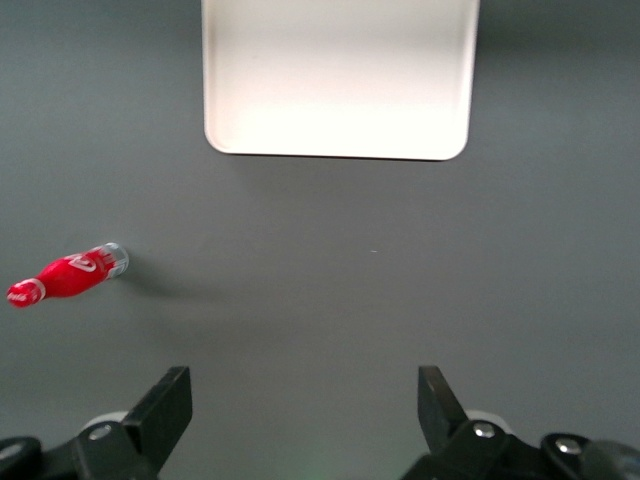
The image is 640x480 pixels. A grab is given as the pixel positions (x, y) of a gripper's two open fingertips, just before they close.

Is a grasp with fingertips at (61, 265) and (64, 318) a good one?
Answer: No

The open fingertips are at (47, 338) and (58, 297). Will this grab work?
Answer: No

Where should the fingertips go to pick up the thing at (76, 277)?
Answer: [[28, 309], [38, 267]]

